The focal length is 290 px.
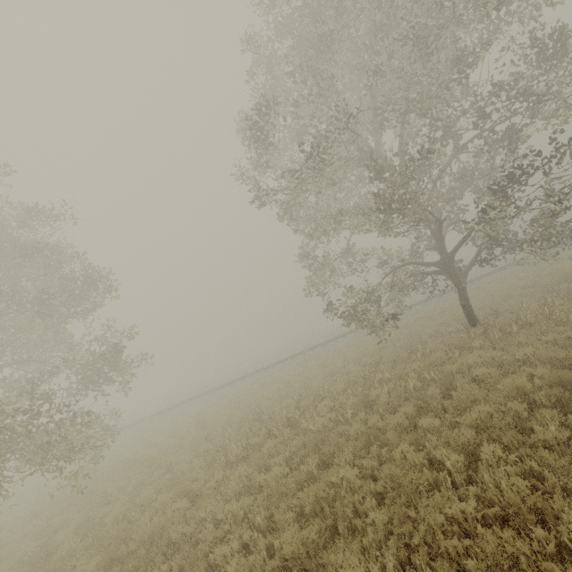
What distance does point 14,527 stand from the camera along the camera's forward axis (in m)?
12.2

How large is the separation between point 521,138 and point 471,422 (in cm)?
1077

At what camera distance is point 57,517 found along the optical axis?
10.8m

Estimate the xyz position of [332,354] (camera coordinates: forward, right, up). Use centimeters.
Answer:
(2223, 365, -532)

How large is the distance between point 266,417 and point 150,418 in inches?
823

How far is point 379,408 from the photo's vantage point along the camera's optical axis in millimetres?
8914

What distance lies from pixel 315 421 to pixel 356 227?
7.69 m

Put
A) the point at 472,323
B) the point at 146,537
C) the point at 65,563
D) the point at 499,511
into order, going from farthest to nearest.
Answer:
1. the point at 472,323
2. the point at 65,563
3. the point at 146,537
4. the point at 499,511

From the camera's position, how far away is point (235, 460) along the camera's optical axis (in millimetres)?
9695

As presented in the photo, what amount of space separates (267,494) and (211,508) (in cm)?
135

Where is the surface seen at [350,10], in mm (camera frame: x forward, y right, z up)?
(12305, 2788, 11862)

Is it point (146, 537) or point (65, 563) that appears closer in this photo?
point (146, 537)

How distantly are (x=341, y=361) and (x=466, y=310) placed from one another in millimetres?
7975

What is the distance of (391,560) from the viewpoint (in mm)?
3945

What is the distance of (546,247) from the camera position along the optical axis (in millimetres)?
13094

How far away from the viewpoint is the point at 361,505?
18.0ft

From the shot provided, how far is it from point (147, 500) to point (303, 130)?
50.1ft

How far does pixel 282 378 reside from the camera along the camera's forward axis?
20.1m

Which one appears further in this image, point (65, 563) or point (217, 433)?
point (217, 433)

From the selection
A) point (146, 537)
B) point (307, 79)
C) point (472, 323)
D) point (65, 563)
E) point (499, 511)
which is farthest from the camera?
point (472, 323)

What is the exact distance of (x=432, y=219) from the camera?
13930 millimetres

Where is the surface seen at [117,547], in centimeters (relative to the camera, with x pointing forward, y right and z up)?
(736, -433, -672)

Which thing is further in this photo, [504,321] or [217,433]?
[217,433]
